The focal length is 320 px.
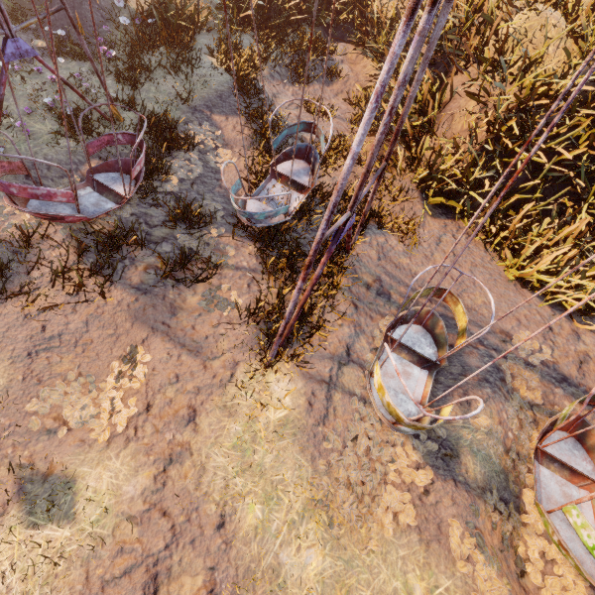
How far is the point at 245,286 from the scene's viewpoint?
217 inches

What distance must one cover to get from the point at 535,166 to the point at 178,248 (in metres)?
8.27

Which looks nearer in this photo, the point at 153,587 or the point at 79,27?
the point at 153,587

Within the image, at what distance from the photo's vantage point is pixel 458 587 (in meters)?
3.58

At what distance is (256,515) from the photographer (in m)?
3.54

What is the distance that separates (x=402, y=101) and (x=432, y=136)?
1.70 m

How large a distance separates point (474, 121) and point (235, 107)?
5.94 m

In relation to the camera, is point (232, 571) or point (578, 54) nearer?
point (232, 571)

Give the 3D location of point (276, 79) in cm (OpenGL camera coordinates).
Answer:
(-68, 700, -1019)

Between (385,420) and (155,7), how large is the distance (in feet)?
40.4

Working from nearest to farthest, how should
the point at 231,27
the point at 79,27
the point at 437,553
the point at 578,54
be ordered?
the point at 437,553 → the point at 79,27 → the point at 578,54 → the point at 231,27

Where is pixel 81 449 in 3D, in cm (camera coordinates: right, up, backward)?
(-254, -180, -379)

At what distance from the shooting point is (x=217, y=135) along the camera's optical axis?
788 centimetres

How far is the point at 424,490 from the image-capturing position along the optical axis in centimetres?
422

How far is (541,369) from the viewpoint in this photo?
5.60 meters

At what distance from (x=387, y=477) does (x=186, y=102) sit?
944cm

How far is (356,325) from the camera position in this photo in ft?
17.8

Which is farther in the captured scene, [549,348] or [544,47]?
[544,47]

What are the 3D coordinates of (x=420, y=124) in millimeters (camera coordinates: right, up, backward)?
(3160, 4423, -8054)

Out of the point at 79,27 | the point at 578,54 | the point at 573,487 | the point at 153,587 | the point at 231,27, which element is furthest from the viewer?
the point at 231,27

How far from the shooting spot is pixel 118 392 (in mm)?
4306

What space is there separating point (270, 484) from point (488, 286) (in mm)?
5550

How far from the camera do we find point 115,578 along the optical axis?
308cm
